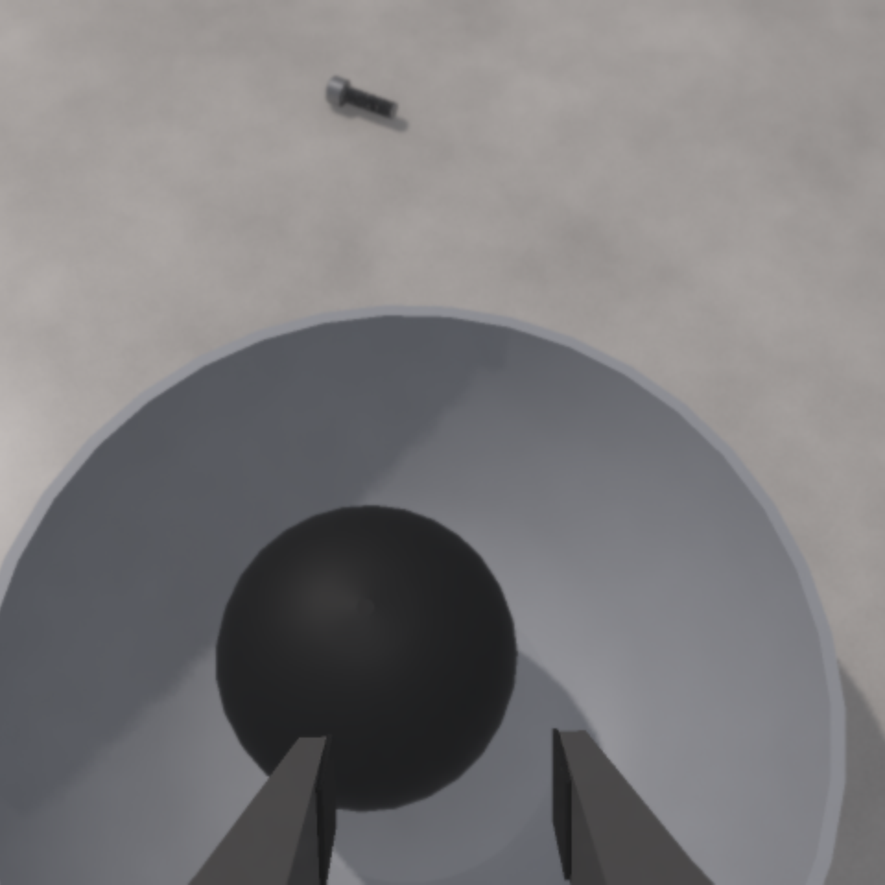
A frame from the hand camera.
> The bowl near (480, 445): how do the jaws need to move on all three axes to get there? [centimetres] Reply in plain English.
The move that takes the tool tip to the bowl near (480, 445), in its own frame, is 1.1 cm to the right, 2.0 cm up and 14.0 cm forward.
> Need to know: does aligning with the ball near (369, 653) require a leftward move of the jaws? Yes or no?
yes
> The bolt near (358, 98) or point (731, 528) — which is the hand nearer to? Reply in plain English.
If you compare the bolt near (358, 98) and point (731, 528), the one nearest the gripper jaws is point (731, 528).
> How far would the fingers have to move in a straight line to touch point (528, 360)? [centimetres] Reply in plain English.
The distance separating point (528, 360) from the fingertips is 13.7 cm.
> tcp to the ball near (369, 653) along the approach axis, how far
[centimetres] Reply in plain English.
The remaining forward travel before the fingers are even with the ball near (369, 653) is 5.9 cm.
